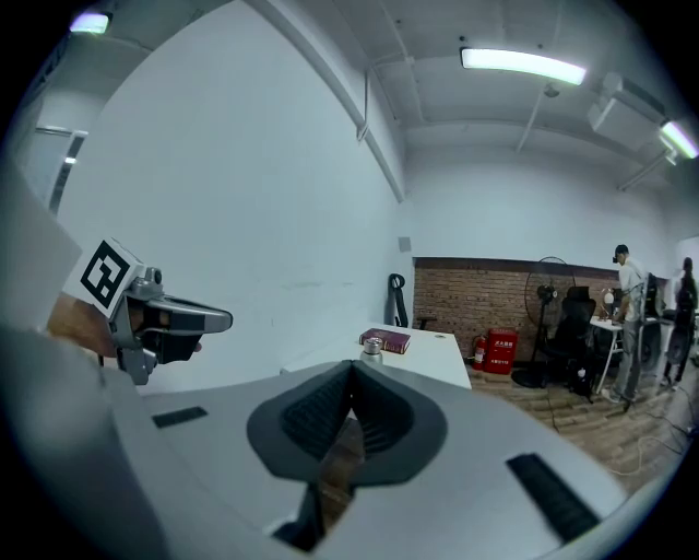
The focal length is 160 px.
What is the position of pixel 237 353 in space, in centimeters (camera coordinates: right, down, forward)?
(-32.3, 20.9, 38.8)

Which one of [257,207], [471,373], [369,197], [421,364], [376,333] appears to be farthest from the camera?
[471,373]

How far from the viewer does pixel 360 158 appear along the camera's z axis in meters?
1.019

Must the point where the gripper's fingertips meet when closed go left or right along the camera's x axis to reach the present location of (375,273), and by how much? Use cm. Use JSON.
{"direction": "right", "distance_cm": 19.6}

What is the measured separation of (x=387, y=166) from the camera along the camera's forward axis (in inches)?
54.92

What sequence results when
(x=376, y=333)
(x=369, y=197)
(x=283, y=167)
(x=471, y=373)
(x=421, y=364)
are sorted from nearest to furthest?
(x=283, y=167)
(x=421, y=364)
(x=376, y=333)
(x=369, y=197)
(x=471, y=373)

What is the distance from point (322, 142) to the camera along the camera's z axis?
25.71 inches

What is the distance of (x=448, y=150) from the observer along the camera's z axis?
6.231ft

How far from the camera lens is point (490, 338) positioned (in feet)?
5.444

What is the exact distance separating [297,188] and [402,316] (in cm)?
151.1

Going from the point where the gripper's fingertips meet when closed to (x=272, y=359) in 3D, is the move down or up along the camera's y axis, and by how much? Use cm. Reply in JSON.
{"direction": "down", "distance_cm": 21.6}

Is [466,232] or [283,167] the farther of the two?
[466,232]

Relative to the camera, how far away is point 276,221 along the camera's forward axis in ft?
1.629

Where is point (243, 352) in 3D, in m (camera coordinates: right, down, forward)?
(-0.314, 0.211, 0.403)

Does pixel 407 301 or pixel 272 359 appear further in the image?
pixel 407 301

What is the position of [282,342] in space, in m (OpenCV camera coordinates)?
(-0.245, 0.222, 0.535)

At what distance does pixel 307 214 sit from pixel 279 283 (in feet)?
0.972

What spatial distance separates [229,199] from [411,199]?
2.383 m

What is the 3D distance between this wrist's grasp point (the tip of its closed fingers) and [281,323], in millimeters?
495

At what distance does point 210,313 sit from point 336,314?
2.310 ft

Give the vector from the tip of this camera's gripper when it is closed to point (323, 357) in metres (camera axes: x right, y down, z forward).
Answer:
(-0.109, 0.265, 0.531)

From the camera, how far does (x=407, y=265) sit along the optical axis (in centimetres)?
217.7

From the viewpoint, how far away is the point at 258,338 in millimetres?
451

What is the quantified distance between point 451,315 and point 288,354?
87.41 inches

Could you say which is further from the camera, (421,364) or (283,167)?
(421,364)

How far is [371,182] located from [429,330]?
6.746ft

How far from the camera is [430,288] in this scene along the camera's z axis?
220.3 centimetres
